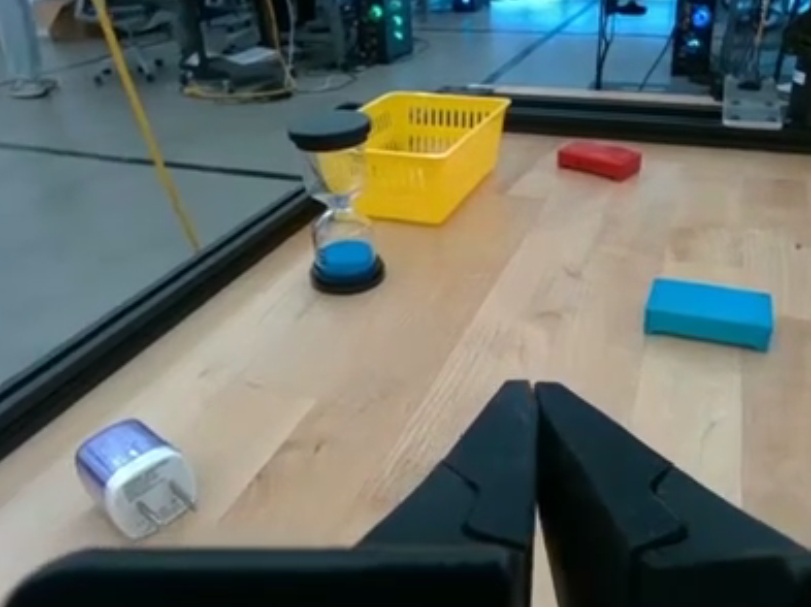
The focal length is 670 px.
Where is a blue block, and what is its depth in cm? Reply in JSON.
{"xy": [694, 310], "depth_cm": 34.2}
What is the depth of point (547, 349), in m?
0.34
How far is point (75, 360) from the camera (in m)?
0.32
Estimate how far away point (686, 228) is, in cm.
46.0
